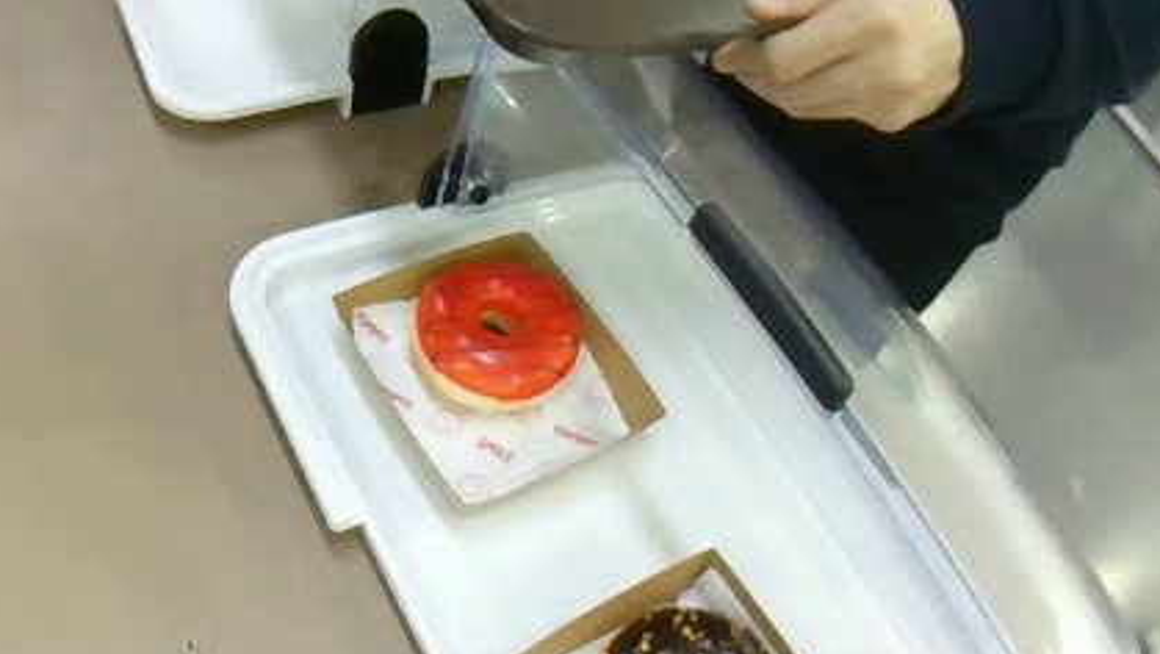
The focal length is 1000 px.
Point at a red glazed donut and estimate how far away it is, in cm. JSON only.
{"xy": [499, 328], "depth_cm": 53.1}
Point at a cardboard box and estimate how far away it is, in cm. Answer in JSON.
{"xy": [671, 583], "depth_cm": 46.7}
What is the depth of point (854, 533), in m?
0.534
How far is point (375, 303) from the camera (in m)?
0.542
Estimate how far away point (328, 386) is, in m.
0.523
